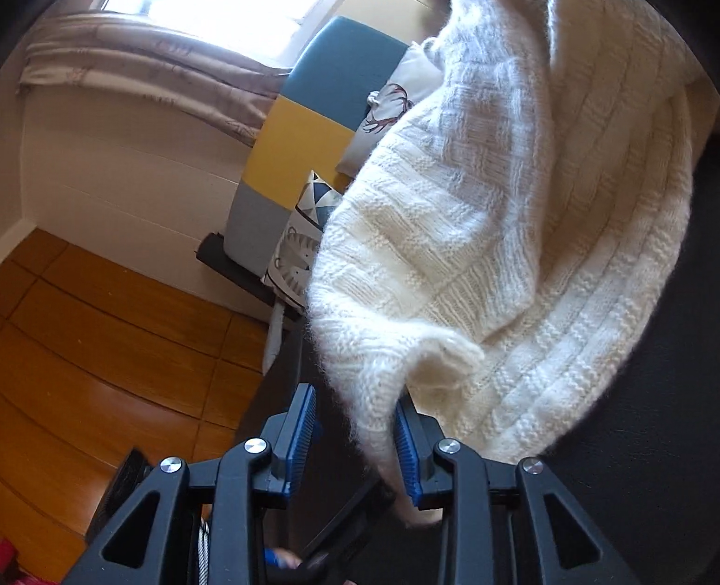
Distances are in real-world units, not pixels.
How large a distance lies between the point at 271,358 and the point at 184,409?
615mm

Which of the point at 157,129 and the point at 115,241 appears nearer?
the point at 157,129

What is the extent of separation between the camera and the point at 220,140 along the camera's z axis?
1065 millimetres

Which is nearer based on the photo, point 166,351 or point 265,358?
point 265,358

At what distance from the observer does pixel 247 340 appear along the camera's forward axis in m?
1.59

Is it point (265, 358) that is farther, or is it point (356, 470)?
point (265, 358)

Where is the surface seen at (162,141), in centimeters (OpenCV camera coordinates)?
(-93.0, -75.5, 99.6)

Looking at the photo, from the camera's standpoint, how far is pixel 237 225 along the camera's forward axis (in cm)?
112.0

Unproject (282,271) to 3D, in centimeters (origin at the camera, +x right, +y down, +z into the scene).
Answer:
(-29.4, -8.2, 106.7)

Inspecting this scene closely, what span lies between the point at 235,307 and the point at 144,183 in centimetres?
94.8

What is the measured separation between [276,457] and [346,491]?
0.754 ft

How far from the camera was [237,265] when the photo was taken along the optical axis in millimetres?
1286

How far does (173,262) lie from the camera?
1.42 m

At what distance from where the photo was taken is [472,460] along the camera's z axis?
65mm

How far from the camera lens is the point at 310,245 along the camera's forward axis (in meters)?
0.97

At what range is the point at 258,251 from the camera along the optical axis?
3.802 feet

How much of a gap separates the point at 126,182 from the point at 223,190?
2.003 feet

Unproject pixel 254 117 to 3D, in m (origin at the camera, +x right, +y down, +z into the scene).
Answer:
(-0.418, -0.721, 0.953)

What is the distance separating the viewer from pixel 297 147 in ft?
2.96

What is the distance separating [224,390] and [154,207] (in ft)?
3.45

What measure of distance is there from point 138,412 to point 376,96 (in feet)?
5.19

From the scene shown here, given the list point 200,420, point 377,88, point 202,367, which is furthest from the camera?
point 202,367

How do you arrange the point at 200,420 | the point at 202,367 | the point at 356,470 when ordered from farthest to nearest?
the point at 202,367 > the point at 200,420 > the point at 356,470
